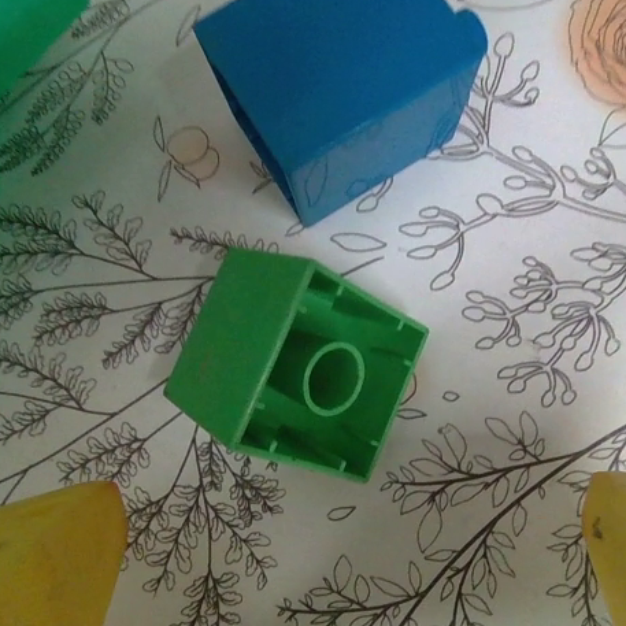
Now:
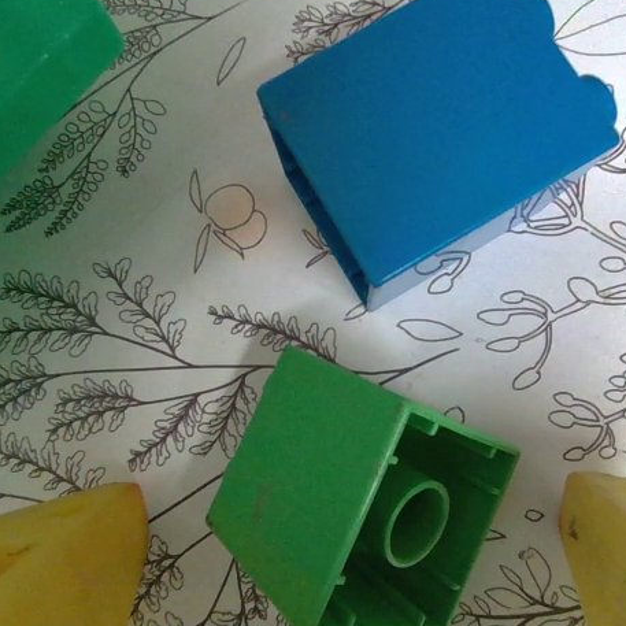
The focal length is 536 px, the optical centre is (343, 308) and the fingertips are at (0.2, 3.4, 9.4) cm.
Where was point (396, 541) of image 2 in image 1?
[317, 397]
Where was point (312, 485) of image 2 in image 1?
[240, 342]
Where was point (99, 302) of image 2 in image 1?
[77, 228]
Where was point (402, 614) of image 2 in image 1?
[323, 460]
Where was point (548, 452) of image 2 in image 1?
[462, 342]
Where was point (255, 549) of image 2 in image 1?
[197, 398]
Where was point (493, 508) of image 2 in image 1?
[406, 377]
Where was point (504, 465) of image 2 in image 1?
[414, 340]
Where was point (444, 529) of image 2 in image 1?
[360, 391]
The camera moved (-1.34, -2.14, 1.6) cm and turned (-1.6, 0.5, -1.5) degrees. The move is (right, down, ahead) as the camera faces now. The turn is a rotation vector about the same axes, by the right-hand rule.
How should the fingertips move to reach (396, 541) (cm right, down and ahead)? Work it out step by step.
Same point in image 1: (317, 397)
Lens distortion: small
With the camera's turn undone = (317, 397) rotated by (1.6, -0.5, 1.5) degrees = (310, 381)
Disparity in y = 381 - 541 = -160 px
Pixels from centre = 381 - 308 = 73 px
Depth = (focal length * move down - pixels from centre * move ahead) / disparity = (536 * (-2.14) - 73 * 1.6) / (-160) = (-1147.04 - 116.8) / (-160) = -1263.84 / (-160) = 7.9 cm
Right of the camera = (x - centre x) * depth / focal length = (396 - 343) * 7.9 / 536 = 0.8 cm
Down from the camera = (y - centre y) * depth / focal length = (541 - 308) * 7.9 / 536 = 3.4 cm
Offset = (right, down, depth) - fingertips = (0.8, 3.4, 7.9) - (0.2, 3.4, 9.4) = (0.6, 0.0, -1.5) cm
Would closing now pinch that exact spot? yes
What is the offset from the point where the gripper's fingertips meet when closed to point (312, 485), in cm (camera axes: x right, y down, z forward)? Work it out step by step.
Same point in image 1: (240, 342)
Lens distortion: small
With the camera's turn undone = (240, 342) rotated by (1.6, -0.5, 1.5) degrees = (235, 324)
Disparity in y = 324 - 485 = -161 px
Pixels from centre = 324 - 308 = 16 px
Depth = (focal length * move down - pixels from centre * move ahead) / disparity = (536 * (-2.14) - 16 * 1.6) / (-161) = (-1147.04 - 25.6) / (-161) = -1172.64 / (-161) = 7.3 cm
Right of the camera = (x - centre x) * depth / focal length = (312 - 343) * 7.3 / 536 = -0.4 cm
Down from the camera = (y - centre y) * depth / focal length = (485 - 308) * 7.3 / 536 = 2.4 cm
Offset = (right, down, depth) - fingertips = (-0.4, 2.4, 7.3) - (0.2, 3.4, 9.4) = (-0.6, -1.0, -2.1) cm
Would closing now pinch that exact spot? no
